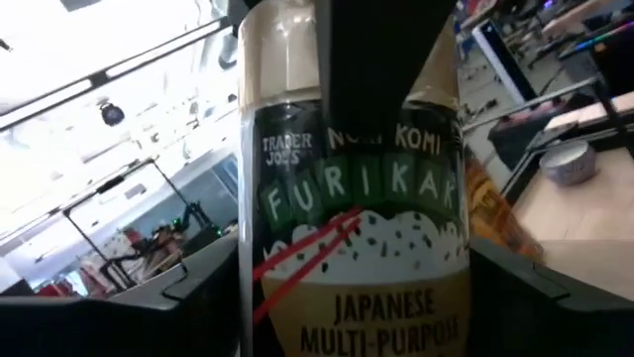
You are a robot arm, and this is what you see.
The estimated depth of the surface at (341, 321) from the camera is 6 centimeters.
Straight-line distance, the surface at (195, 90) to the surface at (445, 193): 445 centimeters.
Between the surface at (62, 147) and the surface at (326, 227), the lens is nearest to the surface at (326, 227).
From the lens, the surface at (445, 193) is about 7 centimeters away.
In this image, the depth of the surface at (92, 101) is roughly 354 centimeters.
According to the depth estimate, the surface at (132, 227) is 371 centimeters from the camera.
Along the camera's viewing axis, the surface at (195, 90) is 406 centimeters out.
